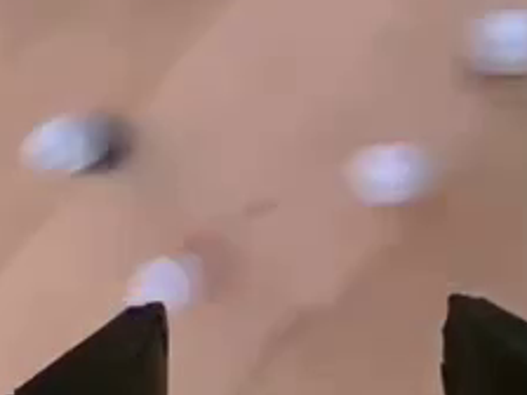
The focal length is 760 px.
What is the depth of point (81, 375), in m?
0.081
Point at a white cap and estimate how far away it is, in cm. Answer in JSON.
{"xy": [516, 36], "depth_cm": 23.5}
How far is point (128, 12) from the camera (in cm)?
26.0
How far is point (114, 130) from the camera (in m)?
0.261
